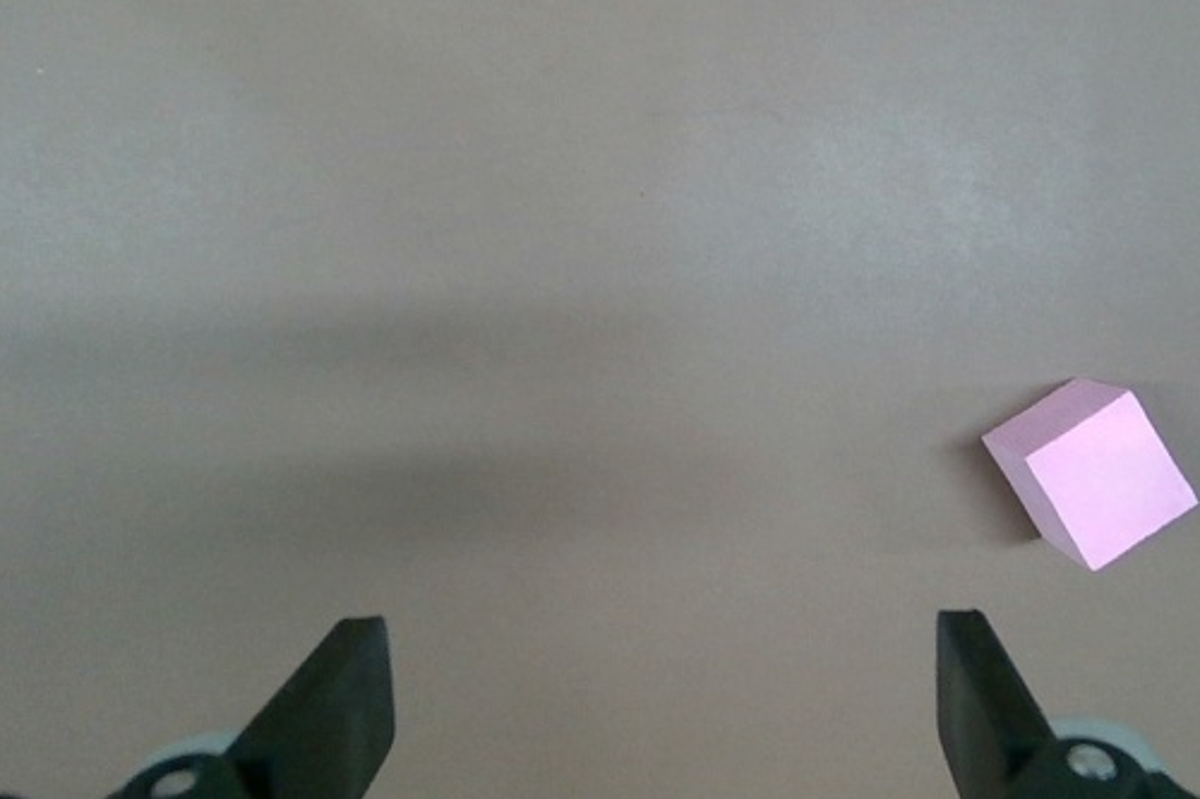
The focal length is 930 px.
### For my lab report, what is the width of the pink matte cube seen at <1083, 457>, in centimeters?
7.1 cm

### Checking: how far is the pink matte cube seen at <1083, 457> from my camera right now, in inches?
16.5 in

